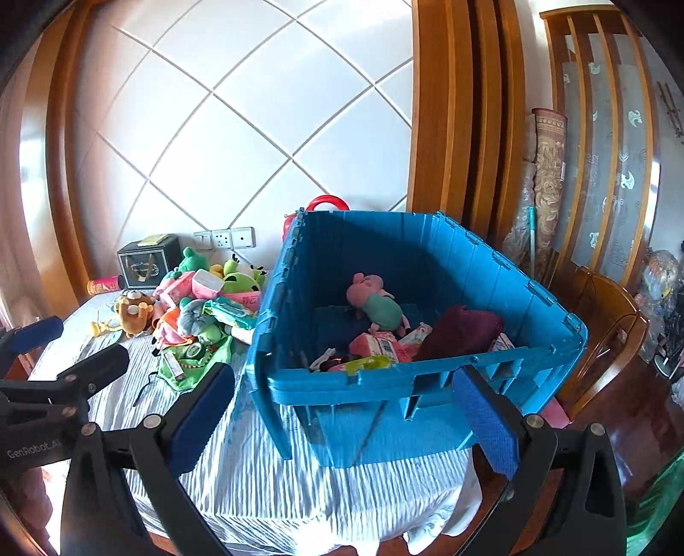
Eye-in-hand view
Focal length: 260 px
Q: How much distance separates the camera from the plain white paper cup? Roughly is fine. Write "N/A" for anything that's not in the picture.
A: N/A
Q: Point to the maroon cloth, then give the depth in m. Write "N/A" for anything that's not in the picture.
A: 462,334, 0.34 meters
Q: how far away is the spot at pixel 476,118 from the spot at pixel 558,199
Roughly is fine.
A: approximately 0.58 meters
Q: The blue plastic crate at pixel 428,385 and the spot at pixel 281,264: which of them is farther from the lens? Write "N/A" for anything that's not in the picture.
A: the spot at pixel 281,264
